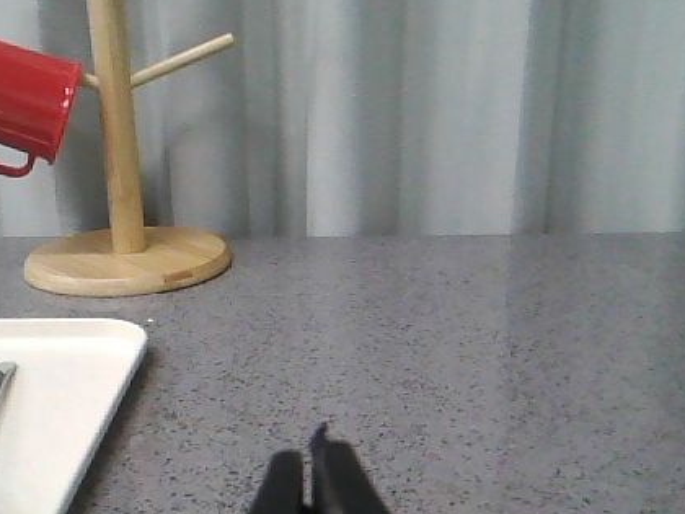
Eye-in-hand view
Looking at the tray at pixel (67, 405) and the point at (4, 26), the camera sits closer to the tray at pixel (67, 405).
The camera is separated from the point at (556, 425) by 0.372 metres.
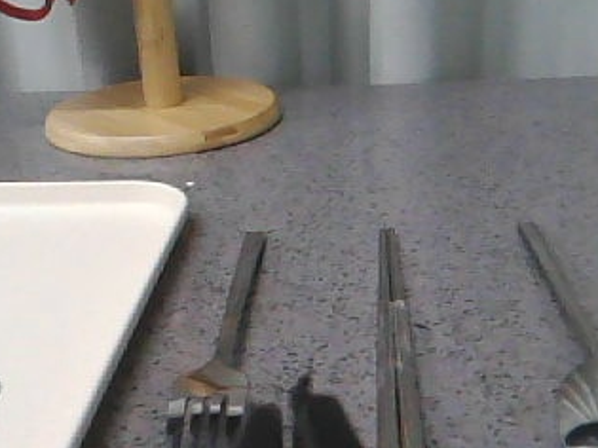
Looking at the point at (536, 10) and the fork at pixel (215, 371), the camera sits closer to the fork at pixel (215, 371).
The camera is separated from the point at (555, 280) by 0.373 metres.
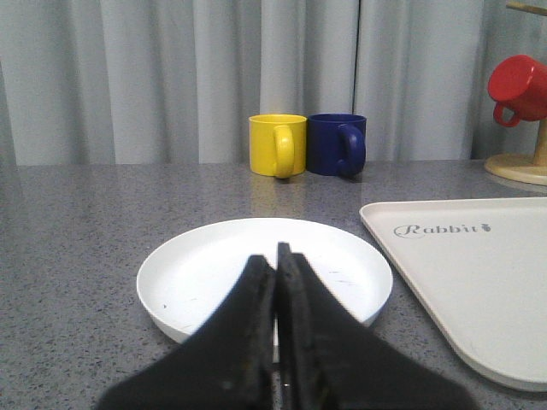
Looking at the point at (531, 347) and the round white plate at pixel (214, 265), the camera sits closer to the point at (531, 347).
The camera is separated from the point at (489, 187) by 0.562 metres.
